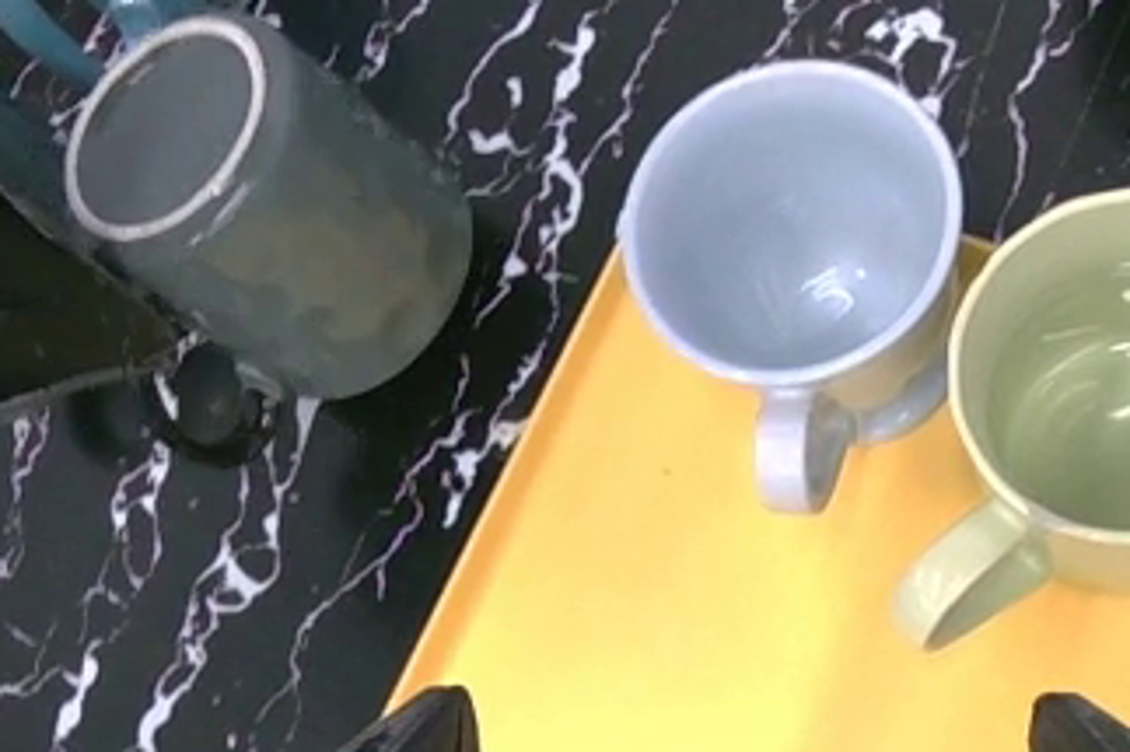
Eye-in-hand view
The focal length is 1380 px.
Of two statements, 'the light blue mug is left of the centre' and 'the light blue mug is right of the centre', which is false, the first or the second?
the first
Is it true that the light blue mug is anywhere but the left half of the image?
yes
